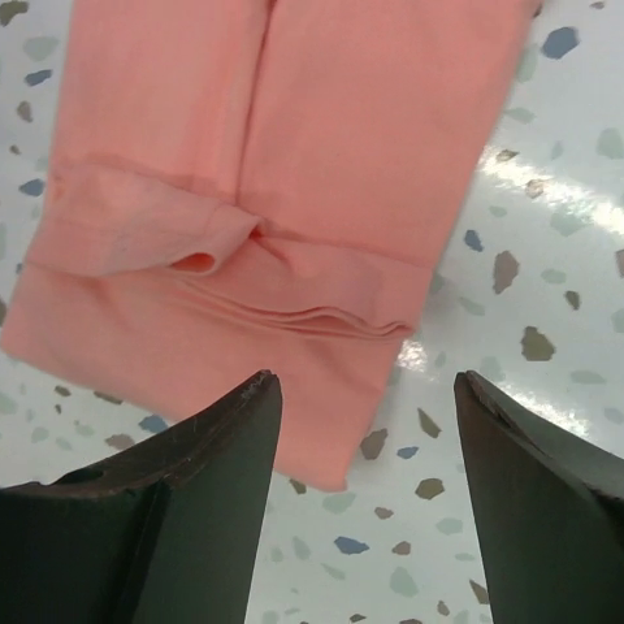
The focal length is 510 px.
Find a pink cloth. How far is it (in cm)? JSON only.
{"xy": [263, 159], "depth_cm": 25.7}
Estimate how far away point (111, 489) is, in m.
0.064
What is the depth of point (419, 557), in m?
0.290
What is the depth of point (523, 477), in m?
0.085
